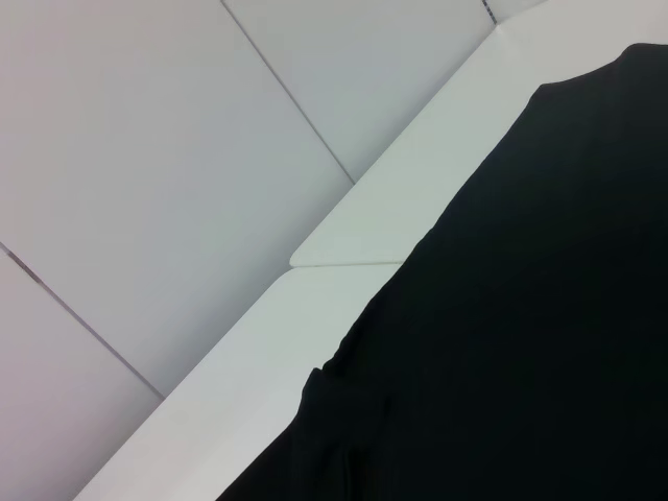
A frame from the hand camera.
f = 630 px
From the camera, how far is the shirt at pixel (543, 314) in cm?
42.4 centimeters

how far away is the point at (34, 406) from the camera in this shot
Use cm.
72.3 centimeters

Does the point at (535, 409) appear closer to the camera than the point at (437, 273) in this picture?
yep

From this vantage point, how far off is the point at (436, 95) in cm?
98.2 centimeters

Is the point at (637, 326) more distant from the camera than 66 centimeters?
nope

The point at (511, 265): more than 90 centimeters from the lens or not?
nope

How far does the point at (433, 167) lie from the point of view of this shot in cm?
75.9 centimeters

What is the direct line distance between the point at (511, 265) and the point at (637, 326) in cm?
13.3 centimeters

